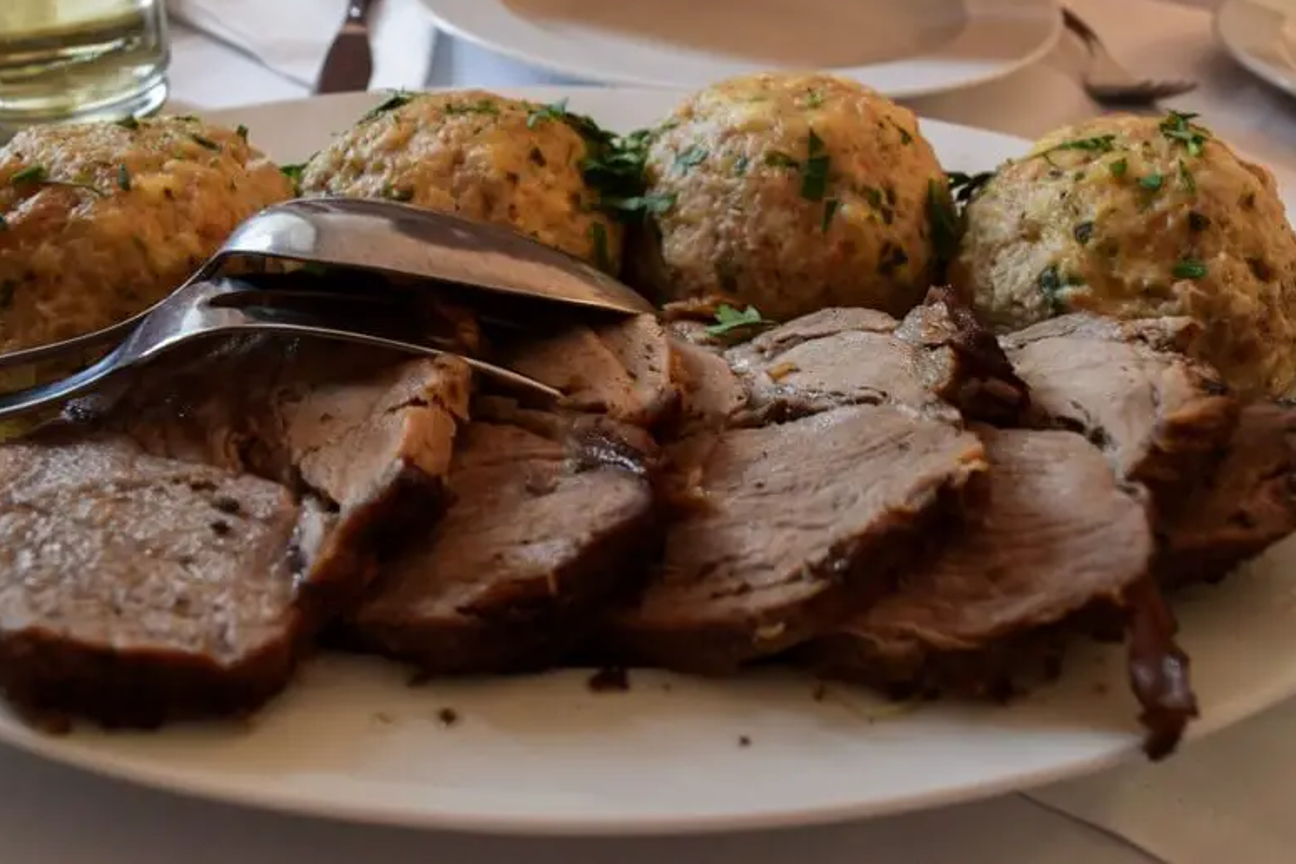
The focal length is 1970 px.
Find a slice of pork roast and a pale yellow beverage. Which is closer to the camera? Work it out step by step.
Slice of pork roast: at (1024, 587), depth ≈ 43.6 cm
Pale yellow beverage: at (42, 9), depth ≈ 62.2 cm
Compare the depths: 43.6 < 62.2
Closer: slice of pork roast
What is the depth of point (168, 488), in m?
0.454
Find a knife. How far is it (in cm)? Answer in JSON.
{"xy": [355, 25], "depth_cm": 71.6}
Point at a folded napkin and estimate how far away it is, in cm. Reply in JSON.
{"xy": [293, 5], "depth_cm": 76.1}
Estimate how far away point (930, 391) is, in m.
0.471
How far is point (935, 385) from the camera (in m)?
0.472
